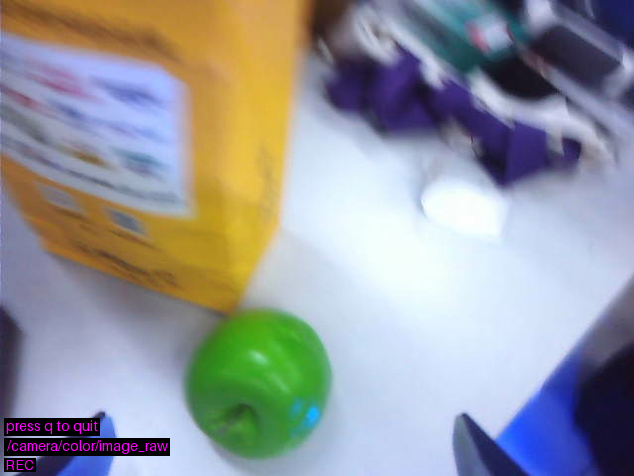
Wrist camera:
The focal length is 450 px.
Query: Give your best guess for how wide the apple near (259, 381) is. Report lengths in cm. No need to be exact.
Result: 8cm
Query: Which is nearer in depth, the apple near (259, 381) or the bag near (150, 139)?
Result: The bag
